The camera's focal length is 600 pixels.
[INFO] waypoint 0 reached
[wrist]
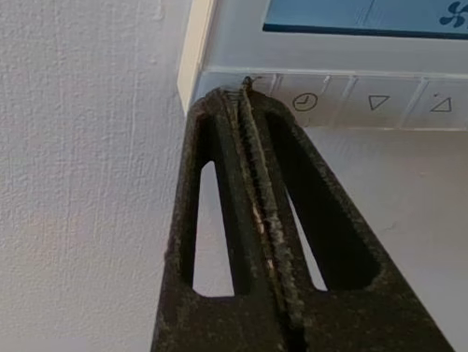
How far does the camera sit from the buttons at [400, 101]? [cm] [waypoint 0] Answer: 13
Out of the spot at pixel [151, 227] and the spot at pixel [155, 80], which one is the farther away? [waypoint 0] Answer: spot at pixel [151, 227]
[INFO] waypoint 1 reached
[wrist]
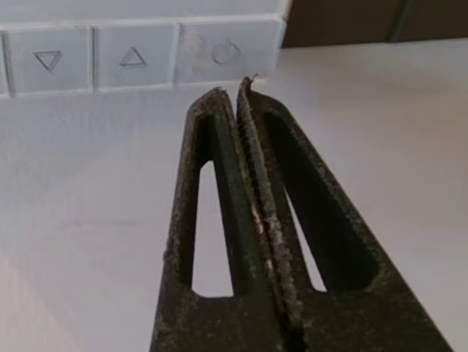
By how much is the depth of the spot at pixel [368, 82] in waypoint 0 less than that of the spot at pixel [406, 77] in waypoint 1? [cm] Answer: 4
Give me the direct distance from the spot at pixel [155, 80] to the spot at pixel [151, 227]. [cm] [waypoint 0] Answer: 5
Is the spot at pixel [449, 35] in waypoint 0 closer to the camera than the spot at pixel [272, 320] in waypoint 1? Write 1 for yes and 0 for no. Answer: 0
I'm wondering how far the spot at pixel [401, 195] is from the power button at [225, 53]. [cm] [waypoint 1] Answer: 10
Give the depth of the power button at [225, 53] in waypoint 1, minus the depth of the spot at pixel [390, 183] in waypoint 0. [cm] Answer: -7
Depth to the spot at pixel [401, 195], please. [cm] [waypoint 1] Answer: 20
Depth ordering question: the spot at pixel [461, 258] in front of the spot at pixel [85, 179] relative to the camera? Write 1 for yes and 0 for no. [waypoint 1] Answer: 0
